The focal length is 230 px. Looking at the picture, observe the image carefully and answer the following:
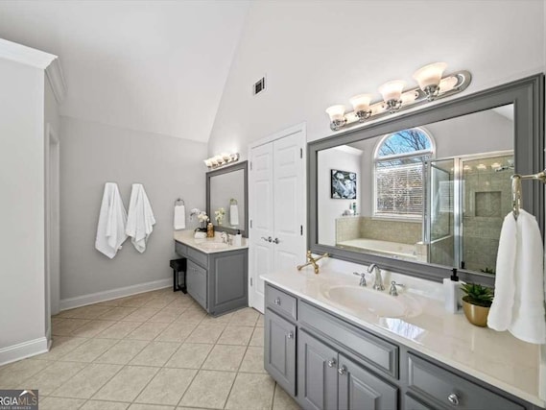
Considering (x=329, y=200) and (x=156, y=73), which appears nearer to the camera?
(x=329, y=200)

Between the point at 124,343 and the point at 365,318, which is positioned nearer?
the point at 365,318

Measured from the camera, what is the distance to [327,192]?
2.10 m

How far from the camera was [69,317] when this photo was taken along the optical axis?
2.99 m

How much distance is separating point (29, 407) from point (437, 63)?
134 inches

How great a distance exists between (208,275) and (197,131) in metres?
2.55

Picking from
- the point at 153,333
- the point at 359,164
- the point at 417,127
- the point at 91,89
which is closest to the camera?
the point at 417,127

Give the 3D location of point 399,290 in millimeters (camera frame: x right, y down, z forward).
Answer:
(843, 566, 1499)

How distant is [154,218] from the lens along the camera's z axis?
3.88 meters

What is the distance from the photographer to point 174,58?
10.3 feet

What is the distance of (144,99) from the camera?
11.3 feet

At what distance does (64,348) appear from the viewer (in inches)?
92.0

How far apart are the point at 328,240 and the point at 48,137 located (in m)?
2.87

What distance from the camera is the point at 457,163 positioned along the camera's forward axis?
4.29 feet

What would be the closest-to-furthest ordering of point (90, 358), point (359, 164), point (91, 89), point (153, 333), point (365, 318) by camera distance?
point (365, 318) < point (359, 164) < point (90, 358) < point (153, 333) < point (91, 89)

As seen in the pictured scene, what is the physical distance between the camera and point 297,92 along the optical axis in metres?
2.37

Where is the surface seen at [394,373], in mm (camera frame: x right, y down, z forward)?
(545, 751, 1007)

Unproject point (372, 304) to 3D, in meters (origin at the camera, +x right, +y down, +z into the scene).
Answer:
(0.67, 0.66, 1.51)

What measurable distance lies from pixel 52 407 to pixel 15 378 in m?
0.60

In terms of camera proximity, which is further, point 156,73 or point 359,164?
point 156,73

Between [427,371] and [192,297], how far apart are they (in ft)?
10.3

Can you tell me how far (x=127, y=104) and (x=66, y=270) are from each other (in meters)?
2.41

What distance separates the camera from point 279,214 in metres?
2.63
